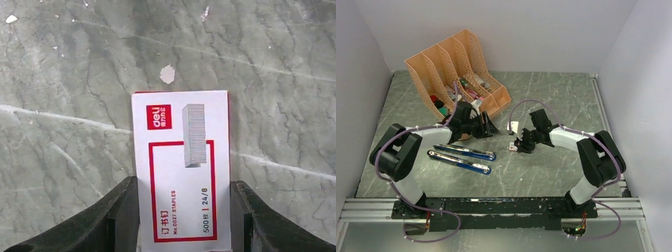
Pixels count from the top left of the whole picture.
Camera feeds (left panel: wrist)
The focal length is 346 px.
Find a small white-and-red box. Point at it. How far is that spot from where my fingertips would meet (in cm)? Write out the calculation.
Where the fingertips would meet: at (186, 188), depth ≈ 14.9 cm
Small white-and-red box: at (180, 169), depth ≈ 14.3 cm
Ahead = object depth - fingertip depth = 14.3 - 14.9 = -0.6 cm
Right of the fingertips ≈ -0.2 cm
Down from the fingertips ≈ -0.8 cm
Straight-line distance = √(ahead² + right² + down²) = √((-0.6)² + (-0.2)² + (-0.8)²) = 1.0 cm
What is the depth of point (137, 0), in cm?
14.4
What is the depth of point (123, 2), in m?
0.14
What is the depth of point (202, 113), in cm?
14.1
